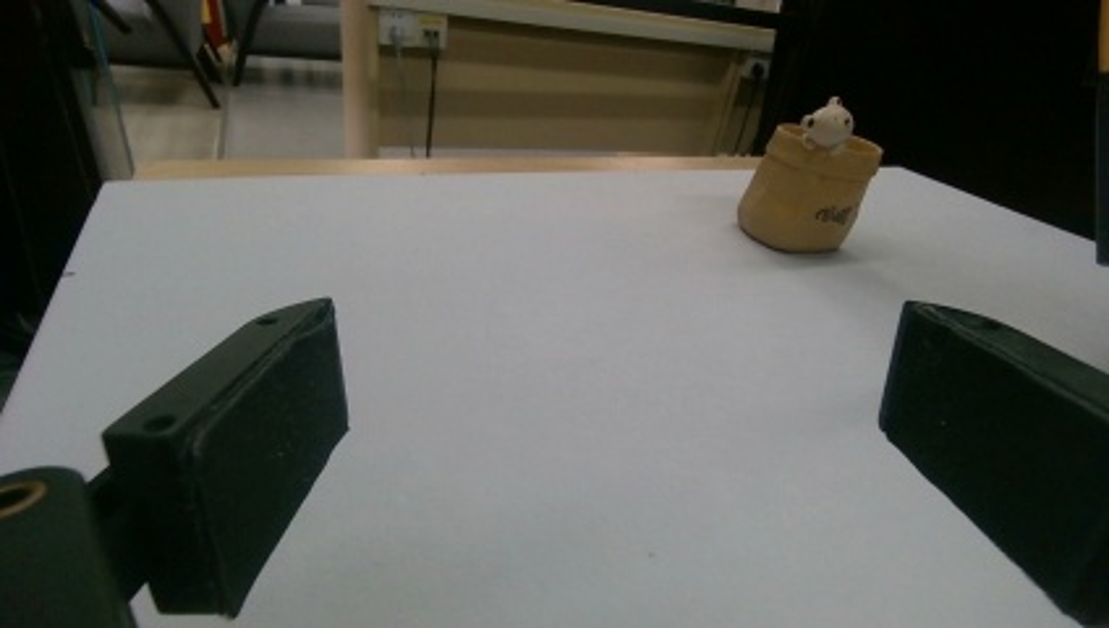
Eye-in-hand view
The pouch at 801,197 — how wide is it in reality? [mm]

About 79mm across.

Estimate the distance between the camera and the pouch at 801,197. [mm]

Around 396mm.

